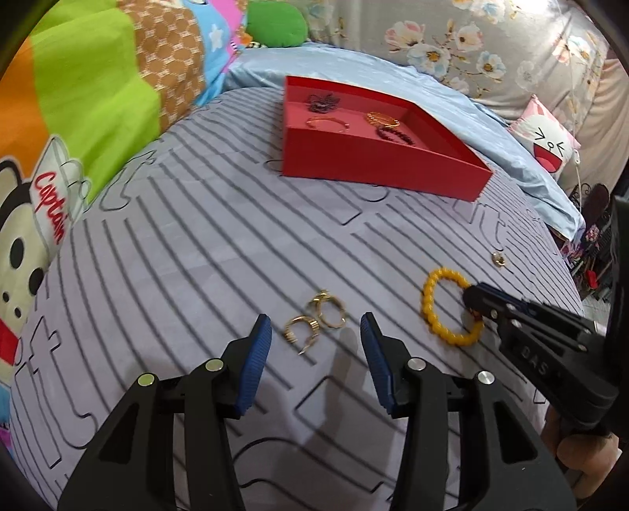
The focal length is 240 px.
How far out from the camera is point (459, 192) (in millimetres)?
239

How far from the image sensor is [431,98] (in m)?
0.531

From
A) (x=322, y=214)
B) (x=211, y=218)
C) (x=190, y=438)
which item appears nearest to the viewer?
(x=190, y=438)

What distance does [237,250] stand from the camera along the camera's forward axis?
155mm

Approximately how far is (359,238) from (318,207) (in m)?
0.041

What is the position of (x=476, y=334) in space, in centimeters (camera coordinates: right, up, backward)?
(12.1, -5.9, -14.4)

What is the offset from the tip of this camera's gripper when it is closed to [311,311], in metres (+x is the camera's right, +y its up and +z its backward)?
(-0.001, 0.002, -0.009)

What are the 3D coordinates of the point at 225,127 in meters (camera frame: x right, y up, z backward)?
(-0.110, 0.158, -0.254)

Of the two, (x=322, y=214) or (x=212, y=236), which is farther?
(x=322, y=214)

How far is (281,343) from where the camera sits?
12.5 centimetres

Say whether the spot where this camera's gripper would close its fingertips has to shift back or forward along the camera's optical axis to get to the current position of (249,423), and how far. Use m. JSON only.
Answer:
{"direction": "back", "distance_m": 0.036}

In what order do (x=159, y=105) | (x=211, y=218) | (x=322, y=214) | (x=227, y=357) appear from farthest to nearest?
(x=159, y=105) > (x=322, y=214) > (x=211, y=218) > (x=227, y=357)

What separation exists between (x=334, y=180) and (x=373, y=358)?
0.168 m

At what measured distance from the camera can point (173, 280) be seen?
0.132m

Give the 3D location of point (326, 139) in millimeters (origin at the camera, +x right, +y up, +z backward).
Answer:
(10, 93, -179)

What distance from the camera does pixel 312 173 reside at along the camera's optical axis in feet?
0.678

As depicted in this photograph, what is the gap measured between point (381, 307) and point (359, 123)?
0.302 m

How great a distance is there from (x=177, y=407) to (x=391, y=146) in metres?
0.225

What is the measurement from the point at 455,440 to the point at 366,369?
0.265 ft

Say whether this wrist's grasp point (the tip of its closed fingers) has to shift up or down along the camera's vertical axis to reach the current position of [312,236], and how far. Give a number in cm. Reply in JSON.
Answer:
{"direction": "up", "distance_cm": 4.8}

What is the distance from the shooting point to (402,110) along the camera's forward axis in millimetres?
370

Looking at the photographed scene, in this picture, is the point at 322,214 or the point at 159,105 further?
the point at 159,105

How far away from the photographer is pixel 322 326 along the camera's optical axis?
13.4 centimetres

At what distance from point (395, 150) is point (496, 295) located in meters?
0.146

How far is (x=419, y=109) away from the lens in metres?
0.345

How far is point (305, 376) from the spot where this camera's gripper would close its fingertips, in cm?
3.3
